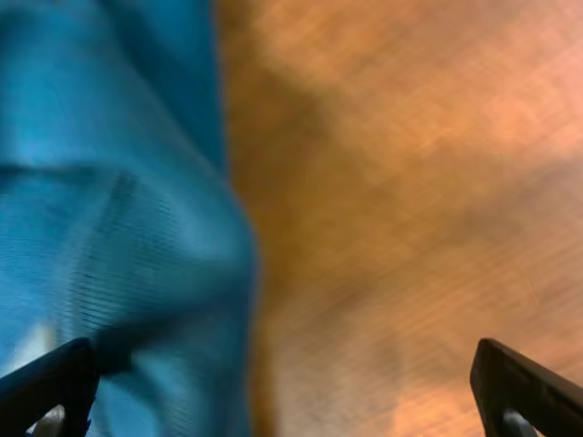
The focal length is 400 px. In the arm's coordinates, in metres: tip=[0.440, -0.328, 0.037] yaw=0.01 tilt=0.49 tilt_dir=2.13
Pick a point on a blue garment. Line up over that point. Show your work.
Blue garment: at (74, 228)
Going straight down, the gripper lands at: (317, 313)
Gap right in the image ≈ -0.052 m
Gap up in the image ≈ 0.031 m
Image right, in the arm's axes = (cos(yaw), sin(yaw)) = (cos(0.01), sin(0.01)) = (1.000, 0.010)
Image up, in the arm's axes = (-sin(yaw), cos(yaw)) = (-0.010, 1.000)
Move = gap right × image right + gap up × image up = -0.052 × (1.000, 0.010) + 0.031 × (-0.010, 1.000) = (-0.052, 0.030) m
New position = tip + move = (0.440, -0.328) + (-0.052, 0.030) = (0.388, -0.298) m
Length of the move = √((-0.052)² + 0.030²) = 0.060 m
Already lined up (within 0.02 m)? 0.060 ≥ 0.02, so no
